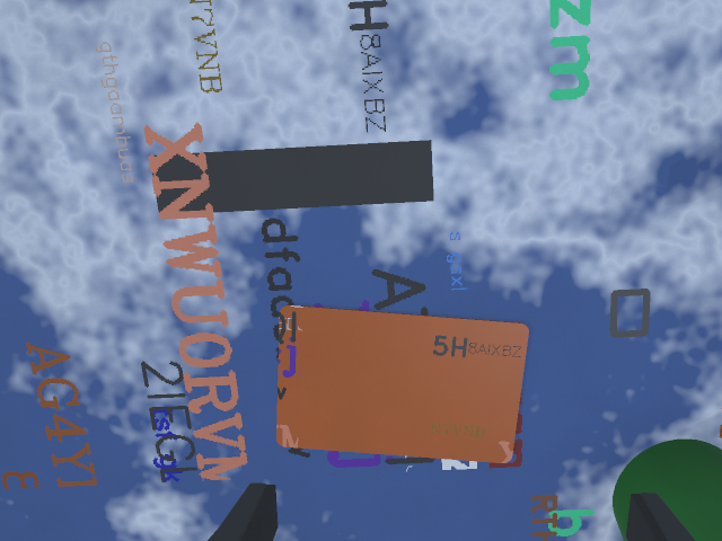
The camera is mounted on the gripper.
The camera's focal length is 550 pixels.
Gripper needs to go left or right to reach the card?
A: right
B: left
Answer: B
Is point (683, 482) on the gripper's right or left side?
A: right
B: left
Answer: A
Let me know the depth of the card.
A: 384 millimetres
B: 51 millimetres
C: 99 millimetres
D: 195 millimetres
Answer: D
